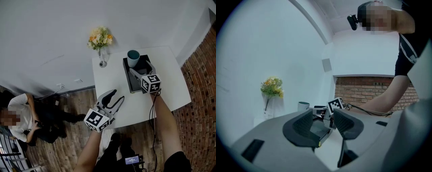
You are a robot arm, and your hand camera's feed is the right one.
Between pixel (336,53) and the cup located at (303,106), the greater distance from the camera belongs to pixel (336,53).
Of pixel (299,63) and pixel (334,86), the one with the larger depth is pixel (334,86).
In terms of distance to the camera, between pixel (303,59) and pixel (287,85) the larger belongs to pixel (303,59).
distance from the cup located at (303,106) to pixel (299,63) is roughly 42.7 centimeters
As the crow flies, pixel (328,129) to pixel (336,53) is 122.4 centimeters.
